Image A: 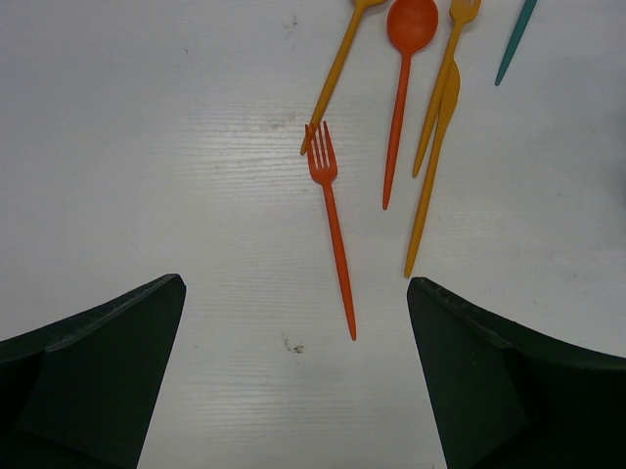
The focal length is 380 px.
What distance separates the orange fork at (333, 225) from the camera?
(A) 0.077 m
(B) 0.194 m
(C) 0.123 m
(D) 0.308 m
D
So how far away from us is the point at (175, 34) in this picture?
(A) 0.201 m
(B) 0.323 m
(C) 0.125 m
B
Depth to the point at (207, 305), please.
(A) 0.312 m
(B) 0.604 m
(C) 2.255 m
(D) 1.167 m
A
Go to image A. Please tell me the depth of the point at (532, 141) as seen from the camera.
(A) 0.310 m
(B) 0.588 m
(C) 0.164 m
A
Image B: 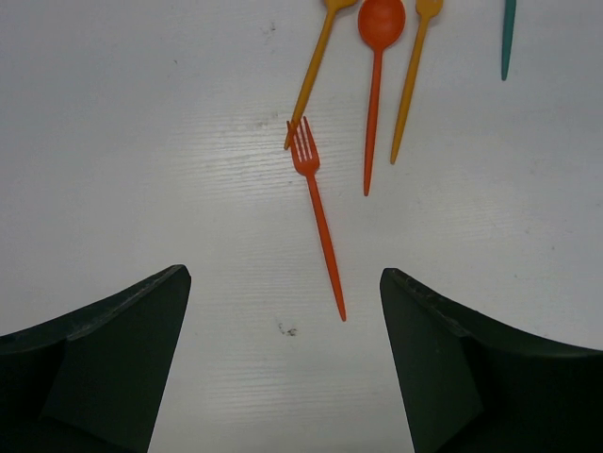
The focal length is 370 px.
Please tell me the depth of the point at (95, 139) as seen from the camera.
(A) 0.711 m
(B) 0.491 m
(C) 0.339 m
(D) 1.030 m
C
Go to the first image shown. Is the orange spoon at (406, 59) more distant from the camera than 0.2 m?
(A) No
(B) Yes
B
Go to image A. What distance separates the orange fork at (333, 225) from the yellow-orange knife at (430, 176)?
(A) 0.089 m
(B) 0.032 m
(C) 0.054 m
A
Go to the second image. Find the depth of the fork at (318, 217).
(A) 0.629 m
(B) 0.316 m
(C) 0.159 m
B
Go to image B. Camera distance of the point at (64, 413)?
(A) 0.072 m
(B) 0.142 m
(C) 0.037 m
A
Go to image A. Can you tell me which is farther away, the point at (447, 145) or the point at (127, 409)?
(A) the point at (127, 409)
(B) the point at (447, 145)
B
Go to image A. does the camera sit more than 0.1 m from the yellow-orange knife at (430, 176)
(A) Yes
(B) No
A
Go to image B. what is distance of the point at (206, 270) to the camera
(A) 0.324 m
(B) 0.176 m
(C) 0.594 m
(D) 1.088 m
A
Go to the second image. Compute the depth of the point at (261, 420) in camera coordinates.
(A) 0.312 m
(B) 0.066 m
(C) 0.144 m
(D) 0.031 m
A
